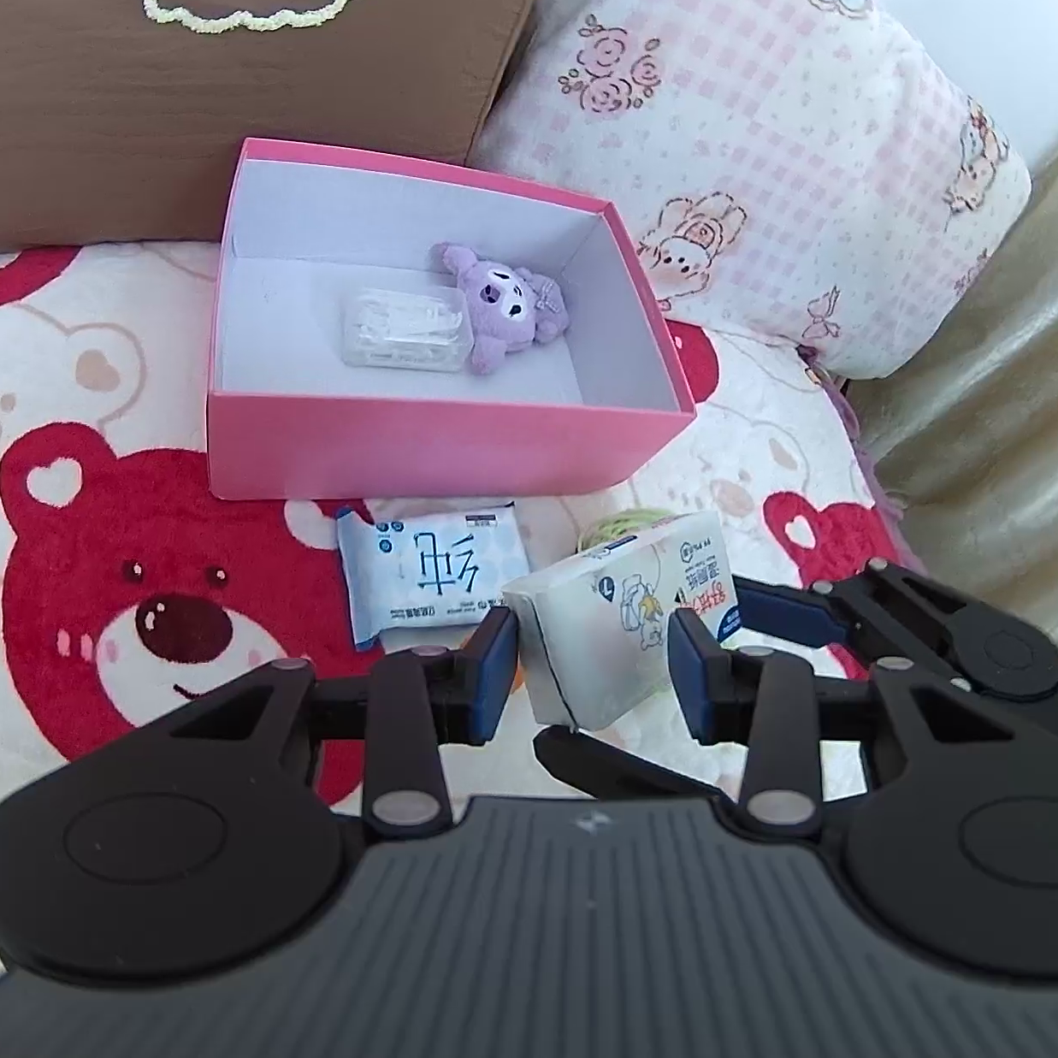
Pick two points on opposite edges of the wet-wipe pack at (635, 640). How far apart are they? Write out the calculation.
True size: about 4.1 cm
Opposite edges: (600, 545), (654, 692)
Size in pixels = sqrt((654 - 600)^2 + (692 - 545)^2) = 157 px
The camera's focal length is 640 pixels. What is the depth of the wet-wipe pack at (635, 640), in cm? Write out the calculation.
Distance from the camera = focal length * true size / size in pixels = 640 * 4.1 / 157 = 16.7 cm
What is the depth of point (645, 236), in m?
0.531
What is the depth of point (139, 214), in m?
0.341
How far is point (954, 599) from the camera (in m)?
0.194
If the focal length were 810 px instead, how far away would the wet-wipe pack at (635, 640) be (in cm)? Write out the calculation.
Distance from the camera = focal length * true size / size in pixels = 810 * 4.1 / 157 = 21.2 cm
